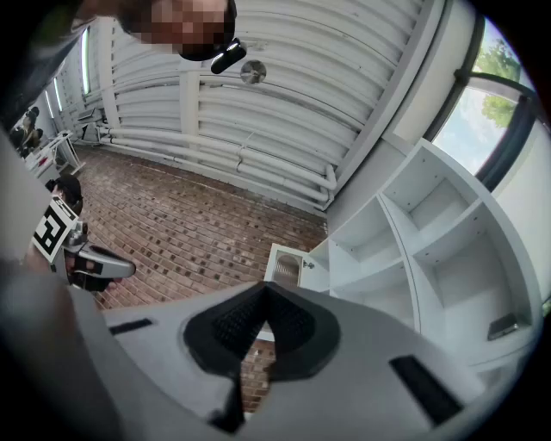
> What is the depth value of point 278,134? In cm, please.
124.7
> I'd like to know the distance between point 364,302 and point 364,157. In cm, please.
124.8
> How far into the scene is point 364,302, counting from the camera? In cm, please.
55.1
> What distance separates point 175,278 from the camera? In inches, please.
28.8
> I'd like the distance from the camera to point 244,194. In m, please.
1.376
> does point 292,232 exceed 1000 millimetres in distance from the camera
yes
